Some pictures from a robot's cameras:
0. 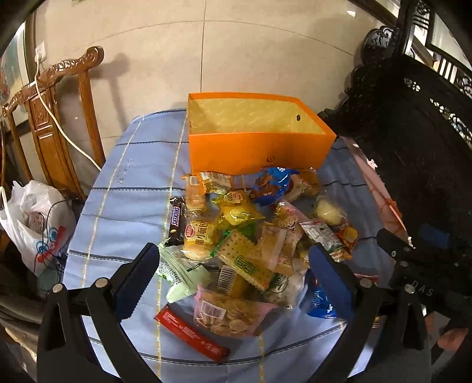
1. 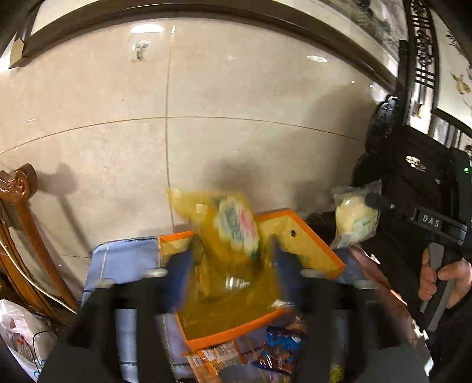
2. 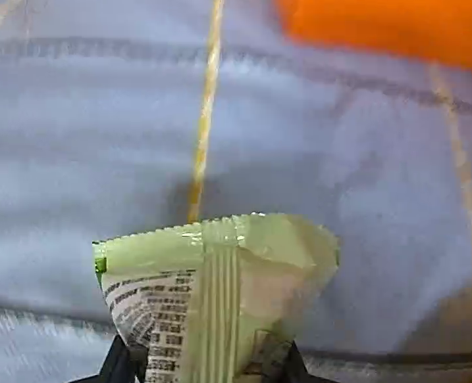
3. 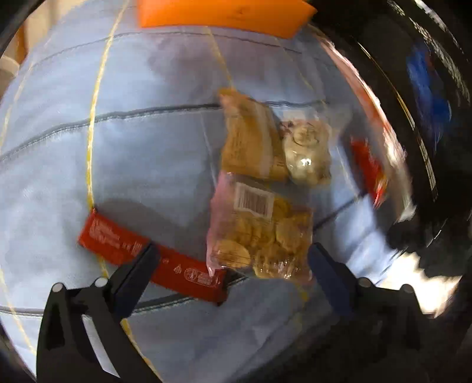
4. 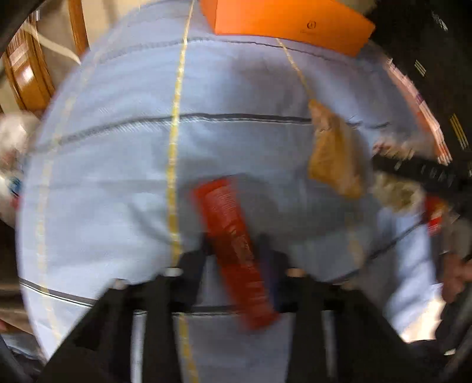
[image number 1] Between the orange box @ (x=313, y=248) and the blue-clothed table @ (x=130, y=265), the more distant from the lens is the orange box.
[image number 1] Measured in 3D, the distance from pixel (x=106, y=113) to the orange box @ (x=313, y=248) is 20.1 inches.
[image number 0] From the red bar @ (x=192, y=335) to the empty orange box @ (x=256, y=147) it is 13.9 inches.
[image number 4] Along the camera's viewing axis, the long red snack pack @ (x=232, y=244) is 4.6 inches out.
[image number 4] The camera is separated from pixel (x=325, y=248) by 5.7 inches.
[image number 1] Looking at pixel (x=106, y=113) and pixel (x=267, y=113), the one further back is pixel (x=267, y=113).
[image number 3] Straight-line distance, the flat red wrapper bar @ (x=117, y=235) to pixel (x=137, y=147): 2.8 inches.
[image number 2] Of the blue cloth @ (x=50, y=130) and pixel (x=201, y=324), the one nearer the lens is pixel (x=201, y=324).
